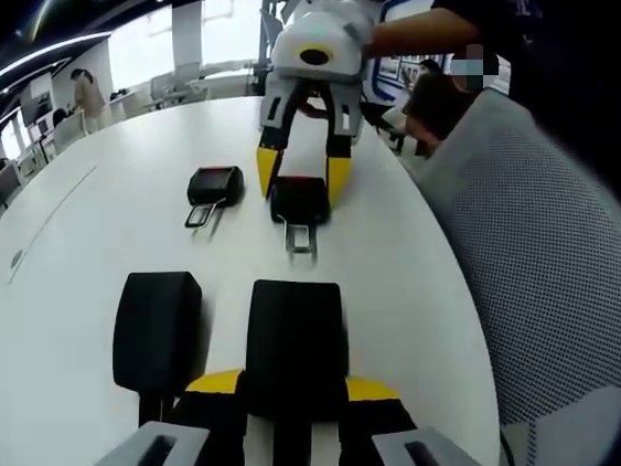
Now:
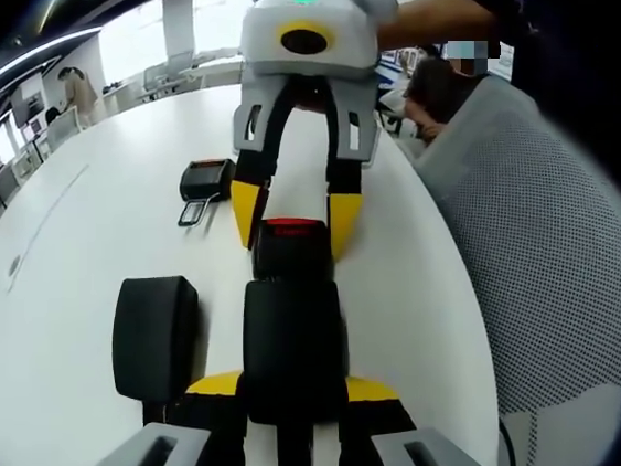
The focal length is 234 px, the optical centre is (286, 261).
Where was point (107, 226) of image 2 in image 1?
[112, 226]
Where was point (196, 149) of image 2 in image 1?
[203, 157]
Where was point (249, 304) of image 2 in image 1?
[256, 302]
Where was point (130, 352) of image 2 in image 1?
[131, 345]
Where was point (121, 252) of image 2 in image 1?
[126, 251]
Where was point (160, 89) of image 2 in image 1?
[166, 99]
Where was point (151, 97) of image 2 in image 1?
[157, 106]
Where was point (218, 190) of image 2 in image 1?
[225, 195]
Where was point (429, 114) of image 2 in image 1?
[429, 130]
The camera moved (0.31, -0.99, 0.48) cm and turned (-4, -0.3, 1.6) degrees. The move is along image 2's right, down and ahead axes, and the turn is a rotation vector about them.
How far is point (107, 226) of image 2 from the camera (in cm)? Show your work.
Match in image 1: (112, 226)
Lens distortion: too large to triangulate
Depth by eye ≈ 20.2 cm
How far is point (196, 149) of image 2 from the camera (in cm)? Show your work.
Match in image 1: (203, 157)
Lens distortion: too large to triangulate
Depth by eye ≈ 28.2 cm
